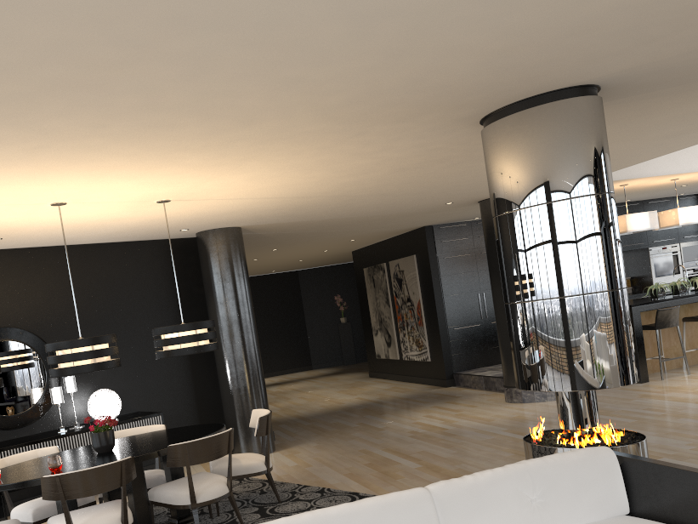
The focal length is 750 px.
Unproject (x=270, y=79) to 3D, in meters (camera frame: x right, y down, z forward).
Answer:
(-0.37, -0.85, 3.63)

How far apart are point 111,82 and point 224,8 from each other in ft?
2.69

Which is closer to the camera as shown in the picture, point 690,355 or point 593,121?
point 593,121

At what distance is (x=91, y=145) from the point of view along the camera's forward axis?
4316mm

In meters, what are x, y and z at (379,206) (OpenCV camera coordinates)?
(0.36, -0.66, 9.09)

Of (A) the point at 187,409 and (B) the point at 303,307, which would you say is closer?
(A) the point at 187,409

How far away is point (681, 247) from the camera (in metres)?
14.3

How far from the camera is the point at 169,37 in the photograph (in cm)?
294

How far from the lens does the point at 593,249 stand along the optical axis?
4.62m

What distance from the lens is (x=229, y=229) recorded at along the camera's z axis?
29.2ft

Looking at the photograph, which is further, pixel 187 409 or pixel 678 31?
pixel 187 409

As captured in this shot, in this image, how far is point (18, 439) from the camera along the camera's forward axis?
749 centimetres

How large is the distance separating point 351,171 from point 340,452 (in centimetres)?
344

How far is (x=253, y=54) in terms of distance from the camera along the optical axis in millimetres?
3254

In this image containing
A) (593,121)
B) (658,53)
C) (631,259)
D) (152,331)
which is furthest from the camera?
(631,259)

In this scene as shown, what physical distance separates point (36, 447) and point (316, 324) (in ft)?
43.8

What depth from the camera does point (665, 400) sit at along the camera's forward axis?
861 cm

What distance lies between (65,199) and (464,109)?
10.00 feet

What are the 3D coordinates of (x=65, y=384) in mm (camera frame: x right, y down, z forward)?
(-2975, 1278, 7757)

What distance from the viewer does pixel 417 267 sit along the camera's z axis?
1312 cm

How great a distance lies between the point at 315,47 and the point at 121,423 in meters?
5.64

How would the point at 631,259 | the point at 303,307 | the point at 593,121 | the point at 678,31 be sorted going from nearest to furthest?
the point at 678,31
the point at 593,121
the point at 631,259
the point at 303,307

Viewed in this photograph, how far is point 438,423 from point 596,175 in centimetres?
526
